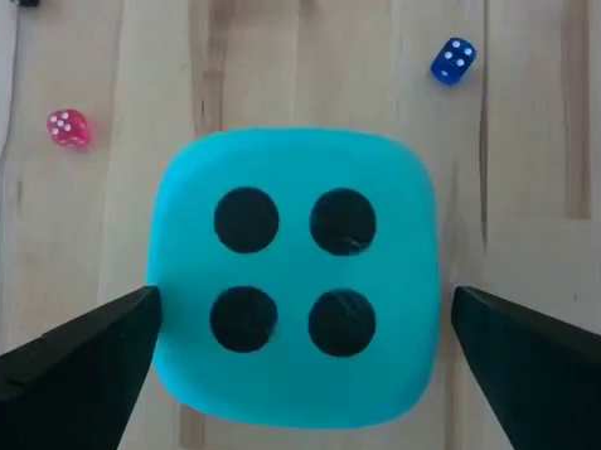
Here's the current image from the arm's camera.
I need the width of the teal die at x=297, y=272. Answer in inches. approx. 3.0 inches
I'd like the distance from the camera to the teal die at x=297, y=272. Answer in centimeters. approx. 10.7 centimeters
